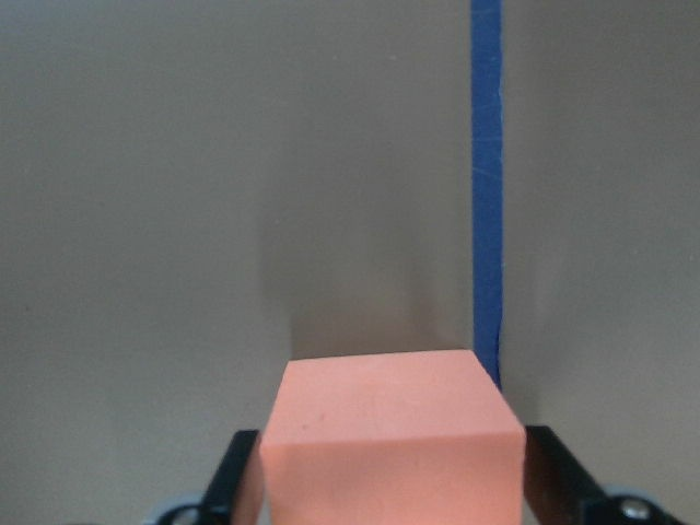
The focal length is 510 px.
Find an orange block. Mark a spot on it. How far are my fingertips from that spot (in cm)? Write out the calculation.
Where the fingertips would meet: at (390, 446), depth ≈ 16.0 cm
Orange block: at (409, 438), depth ≈ 11.7 cm
Forward = object depth − fingertip depth = 11.7 − 16.0 = -4.3 cm
Right of the fingertips ≈ 0.1 cm
Down from the fingertips ≈ -1.8 cm
Straight-line distance = √(forward² + right² + down²) = √((-4.3)² + 0.1² + (-1.8)²) = 4.7 cm
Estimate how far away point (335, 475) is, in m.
0.119
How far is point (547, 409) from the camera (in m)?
0.176
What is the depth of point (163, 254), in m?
0.168
